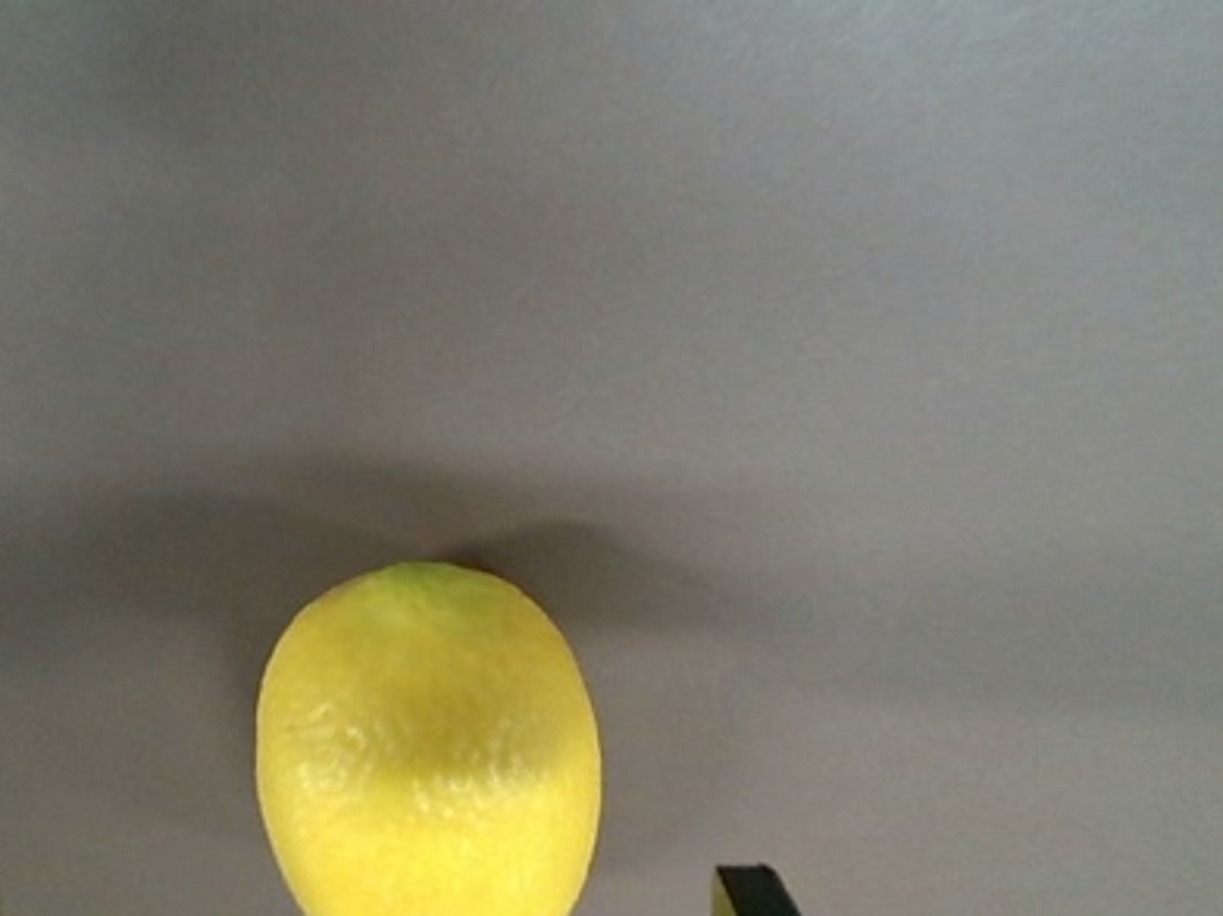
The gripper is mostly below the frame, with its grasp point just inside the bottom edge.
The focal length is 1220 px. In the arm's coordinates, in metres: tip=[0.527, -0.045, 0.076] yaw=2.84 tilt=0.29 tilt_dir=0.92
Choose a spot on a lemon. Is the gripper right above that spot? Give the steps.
Lemon: at (426, 733)
Going straight down, the gripper lands at: (388, 745)
Offset right in the picture ≈ 0.006 m
Offset up in the picture ≈ 0.002 m
Picture right, in the arm's axes = (cos(yaw), sin(yaw)) = (cos(2.84), sin(2.84)) = (-0.955, 0.297)
Picture up, in the arm's axes = (-sin(yaw), cos(yaw)) = (-0.297, -0.955)
Move = offset right · picture right + offset up · picture up = 0.006 · (-0.955, 0.297) + 0.002 · (-0.297, -0.955) = (-0.006, 0.000) m
Goal = tip + move = (0.527, -0.045) + (-0.006, 0.000) = (0.521, -0.045) m
Distance to move = √((-0.006)² + 0.000²) = 0.006 m
Lined up (within 0.02 m)? 0.006 < 0.02, so yes
